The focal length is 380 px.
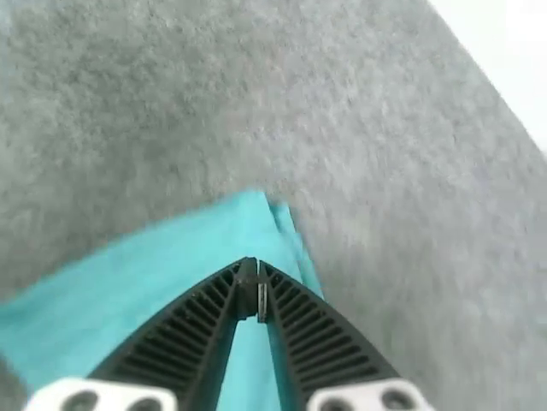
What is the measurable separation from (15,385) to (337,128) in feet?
0.71

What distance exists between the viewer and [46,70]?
7.95 inches

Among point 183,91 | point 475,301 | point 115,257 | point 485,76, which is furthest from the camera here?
point 485,76

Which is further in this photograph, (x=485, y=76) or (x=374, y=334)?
(x=485, y=76)

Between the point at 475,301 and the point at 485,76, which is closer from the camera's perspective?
the point at 475,301

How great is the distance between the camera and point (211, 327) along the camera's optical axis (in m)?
0.10

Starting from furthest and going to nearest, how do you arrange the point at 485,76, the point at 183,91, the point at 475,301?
the point at 485,76 > the point at 475,301 > the point at 183,91

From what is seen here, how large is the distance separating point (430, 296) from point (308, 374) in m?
0.18

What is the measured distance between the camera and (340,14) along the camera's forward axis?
255 mm

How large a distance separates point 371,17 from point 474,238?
16.3 cm

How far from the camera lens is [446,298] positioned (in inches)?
9.62

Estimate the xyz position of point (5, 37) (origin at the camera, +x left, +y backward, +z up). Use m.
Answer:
(0.144, -0.198, 0.087)

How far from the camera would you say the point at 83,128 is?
20.3 cm

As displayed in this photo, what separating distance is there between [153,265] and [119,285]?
0.02 metres

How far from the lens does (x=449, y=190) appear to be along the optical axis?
25.6 cm

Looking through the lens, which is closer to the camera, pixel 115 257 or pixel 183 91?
pixel 115 257

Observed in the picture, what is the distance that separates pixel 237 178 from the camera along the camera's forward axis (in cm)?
22.1

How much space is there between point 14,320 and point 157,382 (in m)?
0.15

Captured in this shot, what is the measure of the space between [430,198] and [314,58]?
0.12 m

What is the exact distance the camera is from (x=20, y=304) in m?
0.18

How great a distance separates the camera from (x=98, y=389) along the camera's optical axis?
7.2cm

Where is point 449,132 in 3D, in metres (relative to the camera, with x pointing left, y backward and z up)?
(-0.113, -0.263, 0.050)

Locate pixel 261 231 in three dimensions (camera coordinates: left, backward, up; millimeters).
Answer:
(12, -219, -15)
